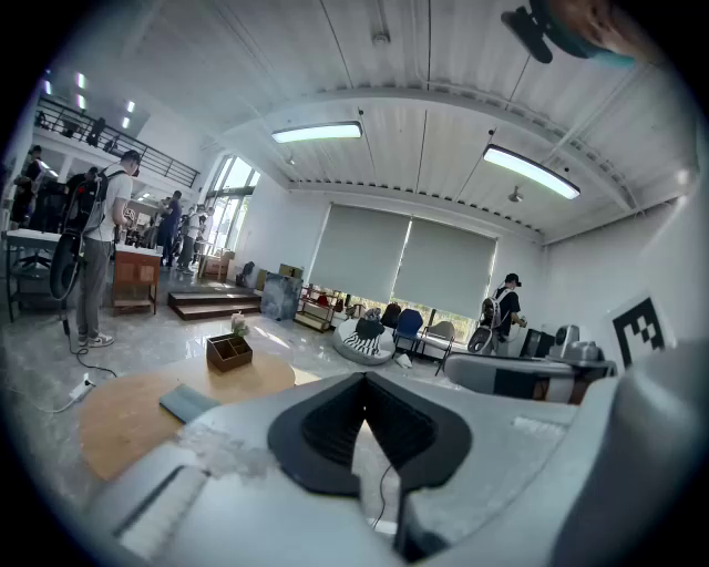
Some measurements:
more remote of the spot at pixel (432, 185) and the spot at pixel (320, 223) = The spot at pixel (320, 223).
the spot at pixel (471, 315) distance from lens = 271 cm.
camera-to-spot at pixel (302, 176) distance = 295 cm.
